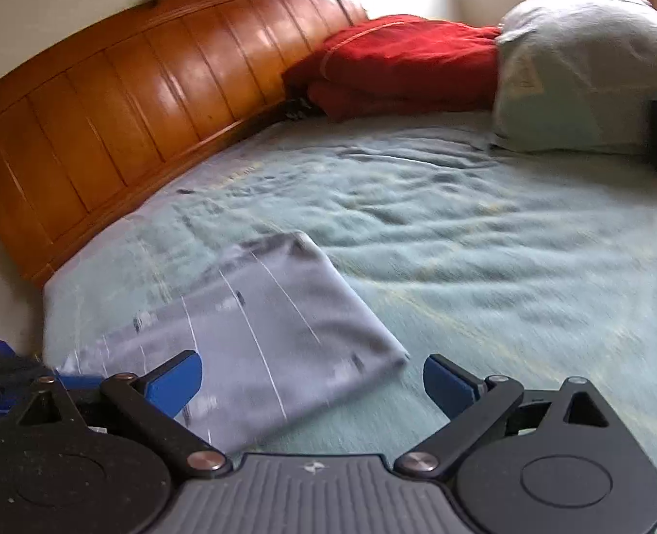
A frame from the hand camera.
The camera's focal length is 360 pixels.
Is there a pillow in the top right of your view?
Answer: Yes, there is a pillow in the top right.
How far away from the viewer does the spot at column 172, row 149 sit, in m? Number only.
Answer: 0.897
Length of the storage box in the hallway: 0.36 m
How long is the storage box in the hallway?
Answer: The storage box in the hallway is 0.36 m long.
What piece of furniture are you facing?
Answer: I'm facing a bed.
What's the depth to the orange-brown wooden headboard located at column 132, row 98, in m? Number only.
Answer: 0.795
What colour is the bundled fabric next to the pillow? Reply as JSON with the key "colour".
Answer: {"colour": "red"}
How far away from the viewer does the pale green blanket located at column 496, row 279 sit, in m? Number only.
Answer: 0.253
